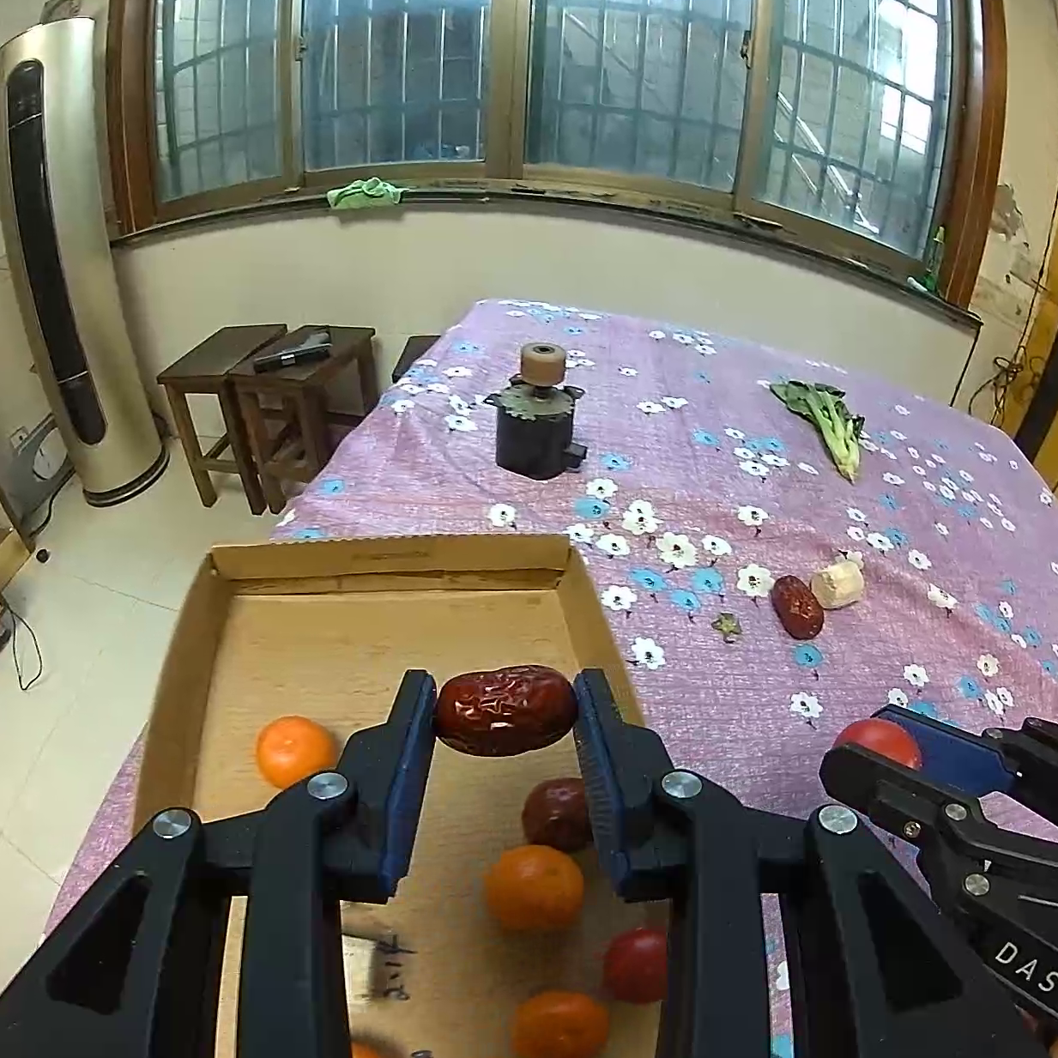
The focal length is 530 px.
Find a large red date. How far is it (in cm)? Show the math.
Position in the image: (507, 711)
Edge pixels: (498, 669), (511, 754)
Size in the image = √((511 - 498)² + (754 - 669)²) = 86 px
Real size ≈ 1.9 cm
Distance = focal length × real size / size in the image = 530 × 1.9 / 86 = 11.7 cm
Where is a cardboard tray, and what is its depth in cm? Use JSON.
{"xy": [316, 630], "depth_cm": 26.8}
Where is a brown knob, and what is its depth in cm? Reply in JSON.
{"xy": [540, 359], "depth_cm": 35.2}
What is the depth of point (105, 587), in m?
1.246
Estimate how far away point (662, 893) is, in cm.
6.7
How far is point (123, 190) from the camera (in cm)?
112.4
